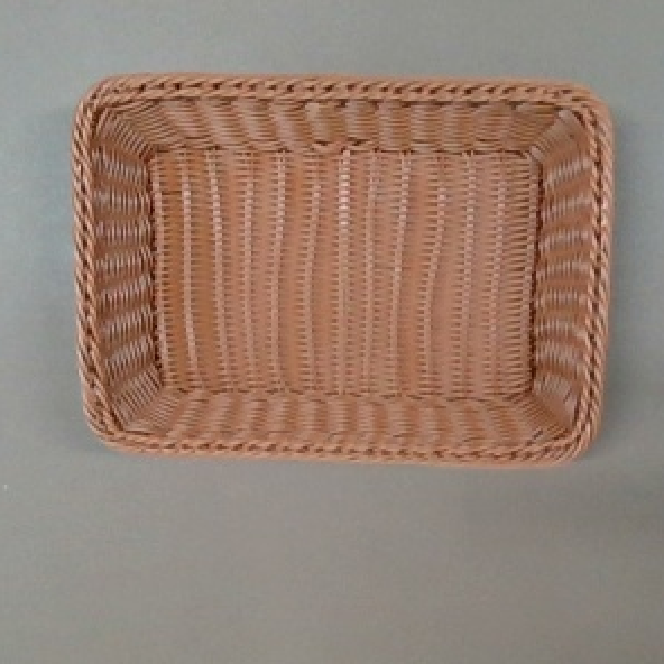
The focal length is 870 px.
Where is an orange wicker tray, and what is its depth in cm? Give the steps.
Pixel: (335, 265)
Edge pixels: (76, 262), (608, 275)
Size in pixels = sqrt((608 - 76)^2 + (275 - 262)^2) = 532 px
True size ≈ 34.3 cm
Depth = focal length * true size / size in pixels = 870 * 34.3 / 532 = 56.1 cm
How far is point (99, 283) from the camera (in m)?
0.57
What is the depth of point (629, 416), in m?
0.63
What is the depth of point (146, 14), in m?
0.60
